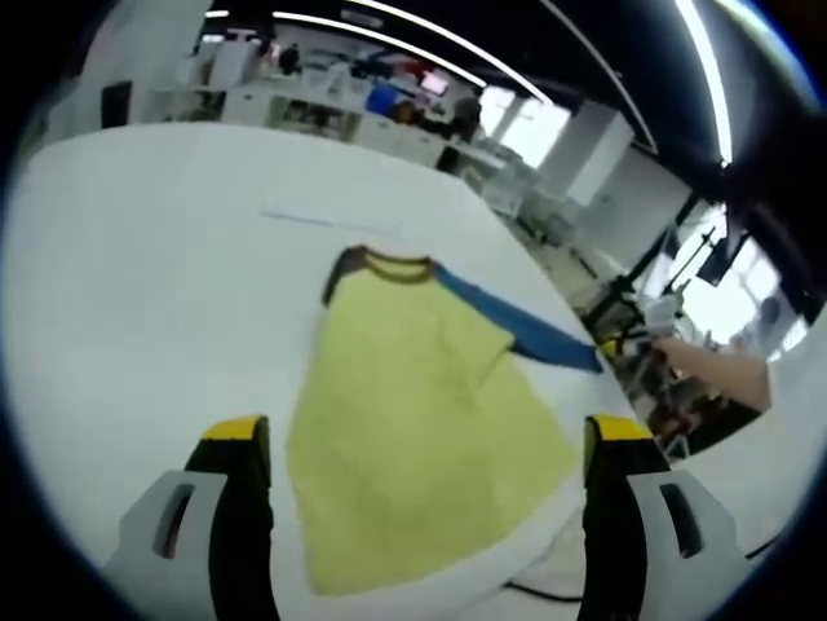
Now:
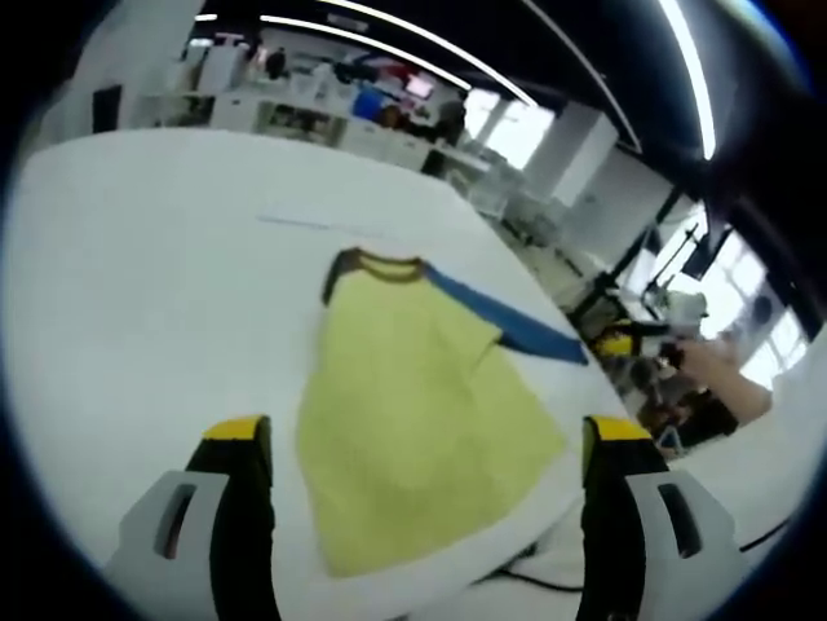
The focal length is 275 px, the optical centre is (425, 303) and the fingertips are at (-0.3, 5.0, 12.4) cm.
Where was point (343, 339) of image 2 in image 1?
[342, 341]
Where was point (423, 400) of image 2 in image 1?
[425, 410]
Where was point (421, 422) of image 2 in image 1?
[422, 433]
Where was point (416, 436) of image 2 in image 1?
[416, 448]
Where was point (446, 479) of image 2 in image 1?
[446, 493]
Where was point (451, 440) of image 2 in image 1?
[454, 450]
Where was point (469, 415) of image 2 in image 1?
[474, 425]
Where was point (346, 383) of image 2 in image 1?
[343, 391]
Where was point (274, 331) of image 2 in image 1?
[270, 333]
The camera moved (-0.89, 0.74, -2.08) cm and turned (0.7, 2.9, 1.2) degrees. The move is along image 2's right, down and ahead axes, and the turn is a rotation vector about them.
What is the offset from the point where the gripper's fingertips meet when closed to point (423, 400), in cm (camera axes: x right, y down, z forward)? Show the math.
Match in image 1: (425, 410)
Lens distortion: too large to triangulate
Depth ≈ 30.0 cm
Right of the camera ≈ -0.2 cm
Down from the camera ≈ 11.1 cm
From the fingertips = (right, down, depth) − fingertips = (-0.2, 11.1, 30.0) − (-0.3, 5.0, 12.4) = (0.1, 6.1, 17.6) cm
Between the fingers? no
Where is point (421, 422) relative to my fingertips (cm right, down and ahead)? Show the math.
Match in image 1: (422, 433)
Lens distortion: too large to triangulate
Depth ≈ 27.6 cm
Right of the camera ≈ -0.4 cm
Down from the camera ≈ 12.8 cm
From the fingertips = (right, down, depth) − fingertips = (-0.4, 12.8, 27.6) − (-0.3, 5.0, 12.4) = (-0.1, 7.8, 15.2) cm
Between the fingers? no
